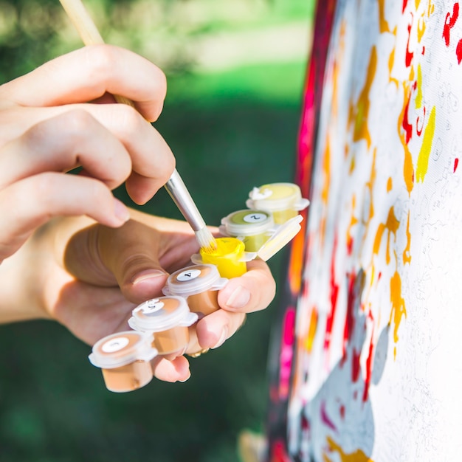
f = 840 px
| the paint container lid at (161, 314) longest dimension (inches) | 1 |
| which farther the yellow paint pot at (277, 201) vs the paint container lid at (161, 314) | yellow paint pot |
